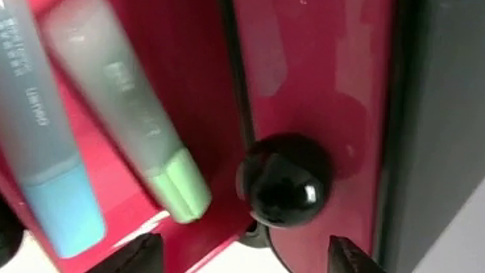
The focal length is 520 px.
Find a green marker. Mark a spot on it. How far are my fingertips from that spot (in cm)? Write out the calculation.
Where the fingertips would meet: at (243, 246), depth ≈ 14.9 cm
Green marker: at (82, 30), depth ≈ 17.3 cm
Forward = object depth - fingertip depth = 17.3 - 14.9 = 2.4 cm
Right of the fingertips ≈ -5.5 cm
Down from the fingertips ≈ -7.0 cm
Straight-line distance = sqrt(forward^2 + right^2 + down^2) = sqrt(2.4^2 + (-5.5)^2 + (-7.0)^2) = 9.2 cm
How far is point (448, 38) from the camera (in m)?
0.133
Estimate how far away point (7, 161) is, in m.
0.161
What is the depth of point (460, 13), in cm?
13.3
